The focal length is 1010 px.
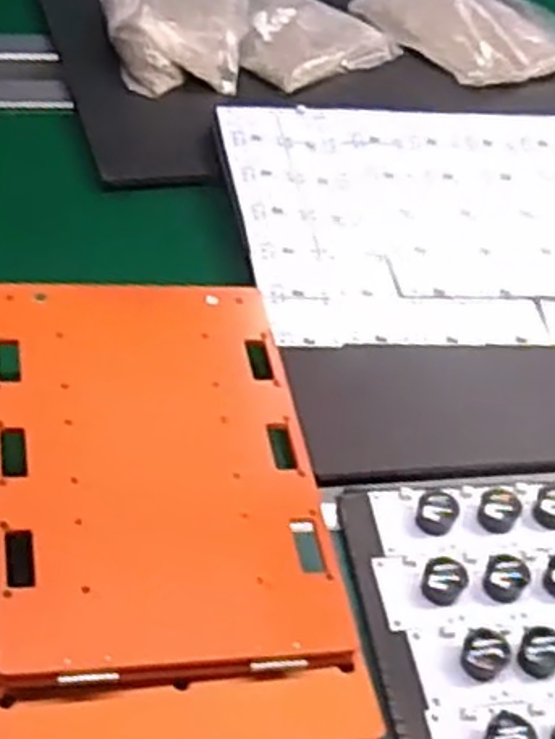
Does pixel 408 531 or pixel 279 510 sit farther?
pixel 408 531

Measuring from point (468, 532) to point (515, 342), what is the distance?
6.33 inches

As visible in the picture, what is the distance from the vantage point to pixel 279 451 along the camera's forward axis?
1.704ft

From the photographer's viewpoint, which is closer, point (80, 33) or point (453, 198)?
point (453, 198)

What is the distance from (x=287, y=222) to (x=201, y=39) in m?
0.23

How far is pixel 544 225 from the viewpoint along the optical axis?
0.76 m

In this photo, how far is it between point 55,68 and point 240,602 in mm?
579

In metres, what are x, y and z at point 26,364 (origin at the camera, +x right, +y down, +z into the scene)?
(-0.130, -0.002, 0.513)

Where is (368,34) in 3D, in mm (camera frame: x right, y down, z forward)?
(79, -296, 933)

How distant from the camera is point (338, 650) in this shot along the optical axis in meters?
0.45

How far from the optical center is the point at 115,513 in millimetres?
468

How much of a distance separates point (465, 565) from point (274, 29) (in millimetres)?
557

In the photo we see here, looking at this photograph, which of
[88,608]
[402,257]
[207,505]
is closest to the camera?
[88,608]

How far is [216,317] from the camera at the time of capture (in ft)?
1.86

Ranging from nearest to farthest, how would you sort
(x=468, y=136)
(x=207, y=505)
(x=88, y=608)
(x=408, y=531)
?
(x=88, y=608) → (x=207, y=505) → (x=408, y=531) → (x=468, y=136)

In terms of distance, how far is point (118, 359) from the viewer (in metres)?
0.53

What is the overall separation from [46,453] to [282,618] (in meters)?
0.14

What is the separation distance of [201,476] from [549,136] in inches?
19.59

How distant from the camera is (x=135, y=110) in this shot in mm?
820

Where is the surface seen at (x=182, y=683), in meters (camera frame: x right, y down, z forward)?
(-0.042, 0.138, 0.432)

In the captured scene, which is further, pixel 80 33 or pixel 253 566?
pixel 80 33

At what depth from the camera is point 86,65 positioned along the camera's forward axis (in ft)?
2.85

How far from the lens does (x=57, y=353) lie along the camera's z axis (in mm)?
524
